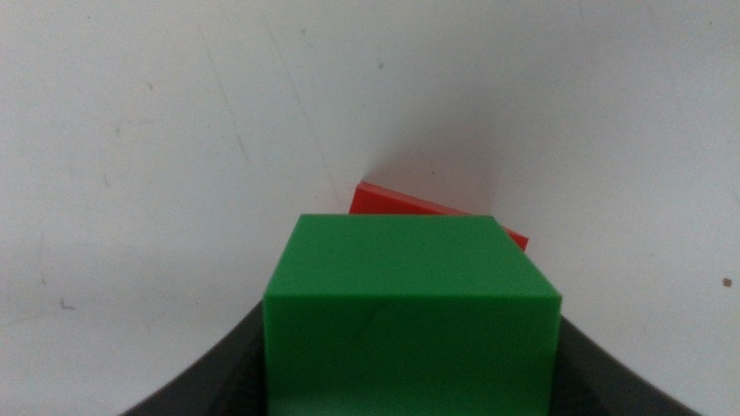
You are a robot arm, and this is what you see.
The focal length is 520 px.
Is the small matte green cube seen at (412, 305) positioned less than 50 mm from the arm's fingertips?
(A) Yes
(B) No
(A)
